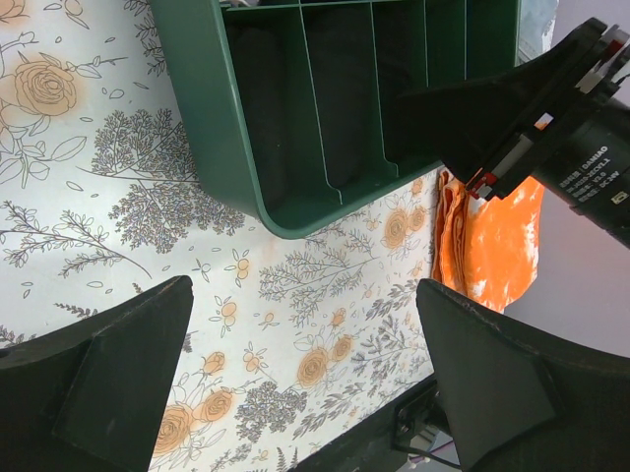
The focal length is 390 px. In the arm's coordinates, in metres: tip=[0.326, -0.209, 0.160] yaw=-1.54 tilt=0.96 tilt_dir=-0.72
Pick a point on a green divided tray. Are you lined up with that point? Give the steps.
Green divided tray: pixel (198, 48)
Going straight down, the gripper lands at: (155, 231)
Offset right in the image ~ 0.004 m
Offset up in the image ~ 0.099 m
Image right, in the arm's axes = (cos(yaw), sin(yaw)) = (cos(-1.54), sin(-1.54)) = (0.031, -1.000)
Image up, in the arm's axes = (-sin(yaw), cos(yaw)) = (1.000, 0.031)
Move = offset right * image right + offset up * image up = 0.004 * (0.031, -1.000) + 0.099 * (1.000, 0.031) = (0.099, -0.001) m
New position = tip + move = (0.326, -0.209) + (0.099, -0.001) = (0.425, -0.210) m
Length of the move = sqrt(0.099**2 + (-0.001)**2) = 0.099 m
Lined up (within 0.02 m)? 0.099 >= 0.02, so no
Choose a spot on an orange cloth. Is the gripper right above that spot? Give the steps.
Orange cloth: pixel (486, 241)
Going straight down, the gripper lands at: (155, 231)
Offset right in the image ~ 0.389 m
Offset up in the image ~ -0.061 m
Image right, in the arm's axes = (cos(yaw), sin(yaw)) = (cos(-1.54), sin(-1.54)) = (0.031, -1.000)
Image up, in the arm's axes = (-sin(yaw), cos(yaw)) = (1.000, 0.031)
Move = offset right * image right + offset up * image up = 0.389 * (0.031, -1.000) + (-0.061) * (1.000, 0.031) = (-0.049, -0.391) m
New position = tip + move = (0.326, -0.209) + (-0.049, -0.391) = (0.277, -0.600) m
Length of the move = sqrt((-0.049)**2 + (-0.391)**2) = 0.394 m
Lined up (within 0.02 m)? 0.394 >= 0.02, so no
